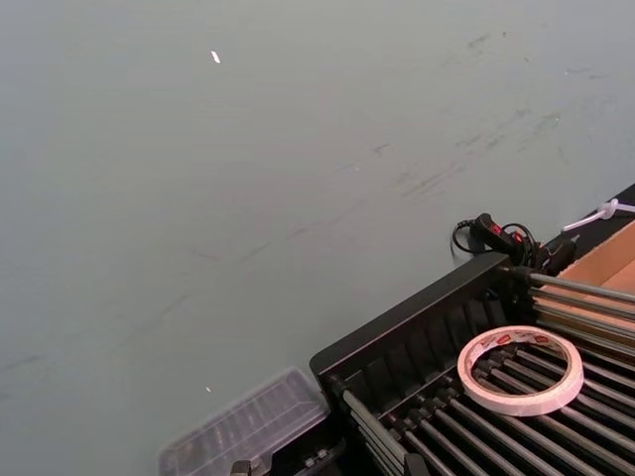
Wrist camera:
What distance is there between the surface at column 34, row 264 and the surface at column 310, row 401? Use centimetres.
Looks like 28.9 cm.
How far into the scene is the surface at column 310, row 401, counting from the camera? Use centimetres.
Looks like 40.0 cm.
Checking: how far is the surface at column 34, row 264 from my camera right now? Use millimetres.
About 349 mm from the camera.
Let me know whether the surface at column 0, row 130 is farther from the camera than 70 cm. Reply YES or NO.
NO
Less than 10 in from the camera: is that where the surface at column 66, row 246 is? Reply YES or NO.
NO
